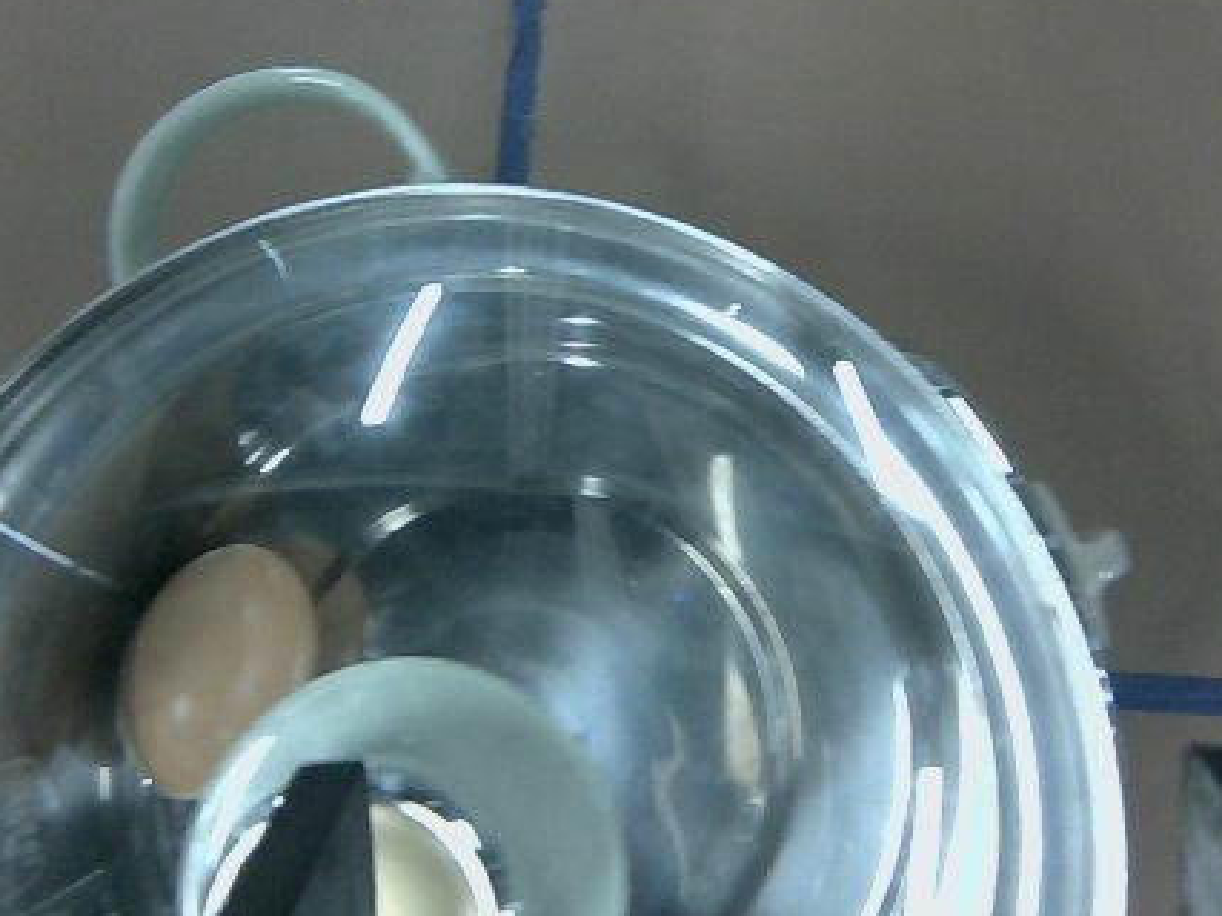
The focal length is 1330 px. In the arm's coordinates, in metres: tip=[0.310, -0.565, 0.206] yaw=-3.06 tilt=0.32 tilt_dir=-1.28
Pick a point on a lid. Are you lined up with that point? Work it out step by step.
Lid: at (562, 447)
Going straight down, the gripper lands at: (768, 677)
Gap right in the image ~ -0.049 m
Gap up in the image ~ 0.056 m
Image right, in the arm's axes = (cos(yaw), sin(yaw)) = (cos(-3.06), sin(-3.06)) = (-0.997, -0.082)
Image up, in the arm's axes = (-sin(yaw), cos(yaw)) = (0.082, -0.997)
Move = gap right * image right + gap up * image up = -0.049 * (-0.997, -0.082) + 0.056 * (0.082, -0.997) = (0.053, -0.052) m
New position = tip + move = (0.310, -0.565) + (0.053, -0.052) = (0.363, -0.617) m
Distance to move = sqrt(0.053**2 + (-0.052)**2) = 0.074 m
Lined up (within 0.02 m)? 0.074 >= 0.02, so no
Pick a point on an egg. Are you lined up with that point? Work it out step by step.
Egg: at (224, 645)
Going straight down, the gripper lands at: (768, 677)
Gap right in the image ~ -0.124 m
Gap up in the image ~ 0.011 m
Image right, in the arm's axes = (cos(yaw), sin(yaw)) = (cos(-3.06), sin(-3.06)) = (-0.997, -0.082)
Image up, in the arm's axes = (-sin(yaw), cos(yaw)) = (0.082, -0.997)
Move = gap right * image right + gap up * image up = -0.124 * (-0.997, -0.082) + 0.011 * (0.082, -0.997) = (0.125, -0.001) m
New position = tip + move = (0.310, -0.565) + (0.125, -0.001) = (0.435, -0.566) m
Distance to move = sqrt(0.125**2 + (-0.001)**2) = 0.125 m
Lined up (within 0.02 m)? 0.125 >= 0.02, so no
